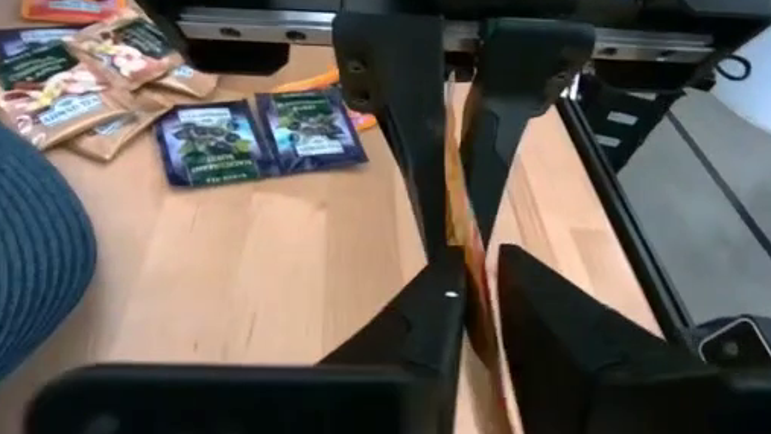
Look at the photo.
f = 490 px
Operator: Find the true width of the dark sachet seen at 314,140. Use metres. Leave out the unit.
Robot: 0.064
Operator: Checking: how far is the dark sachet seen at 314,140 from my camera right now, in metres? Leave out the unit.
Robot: 0.355
